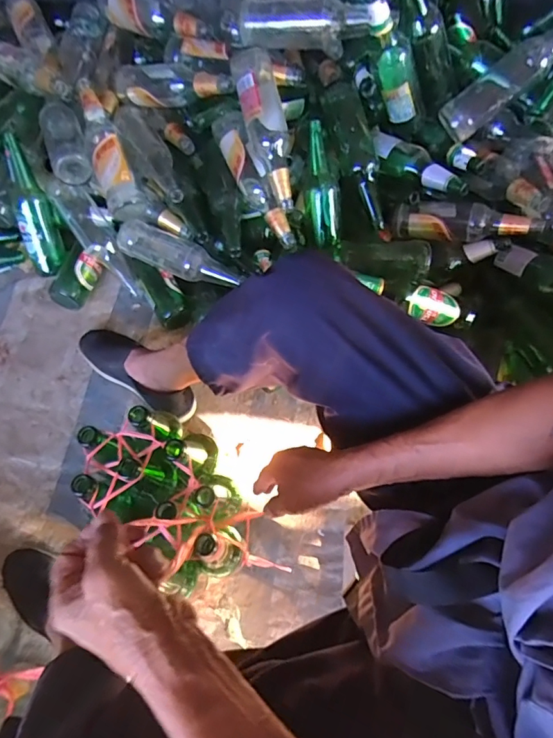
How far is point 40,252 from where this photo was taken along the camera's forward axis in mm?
875

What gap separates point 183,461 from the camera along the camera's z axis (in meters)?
0.554

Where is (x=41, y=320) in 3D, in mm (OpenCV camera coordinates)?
(-472, -97, 895)

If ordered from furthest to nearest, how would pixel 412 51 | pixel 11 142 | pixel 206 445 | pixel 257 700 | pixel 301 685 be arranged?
pixel 11 142, pixel 412 51, pixel 206 445, pixel 301 685, pixel 257 700

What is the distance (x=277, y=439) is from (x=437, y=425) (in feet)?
1.438

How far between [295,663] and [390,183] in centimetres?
80.3

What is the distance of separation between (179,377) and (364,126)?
1.818 ft

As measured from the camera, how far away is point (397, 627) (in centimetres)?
34.8

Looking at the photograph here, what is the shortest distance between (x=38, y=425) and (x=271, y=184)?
603 mm

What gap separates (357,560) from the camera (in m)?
0.472

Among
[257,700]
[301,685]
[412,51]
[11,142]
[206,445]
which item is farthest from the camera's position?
[11,142]

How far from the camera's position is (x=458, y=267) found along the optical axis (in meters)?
0.831

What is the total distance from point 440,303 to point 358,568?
19.20 inches

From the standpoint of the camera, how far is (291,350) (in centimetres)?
49.5

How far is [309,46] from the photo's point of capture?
2.482ft

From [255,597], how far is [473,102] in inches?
35.79

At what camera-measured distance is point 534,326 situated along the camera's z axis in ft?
2.629

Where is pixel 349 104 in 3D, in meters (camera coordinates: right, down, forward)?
(0.129, -0.469, 0.791)

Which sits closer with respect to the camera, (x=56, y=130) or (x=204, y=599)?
(x=204, y=599)

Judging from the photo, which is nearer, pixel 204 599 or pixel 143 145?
pixel 204 599

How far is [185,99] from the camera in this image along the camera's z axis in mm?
817

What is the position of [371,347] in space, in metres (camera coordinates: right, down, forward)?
(0.095, -0.022, 0.450)

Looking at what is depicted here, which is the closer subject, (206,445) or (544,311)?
(206,445)
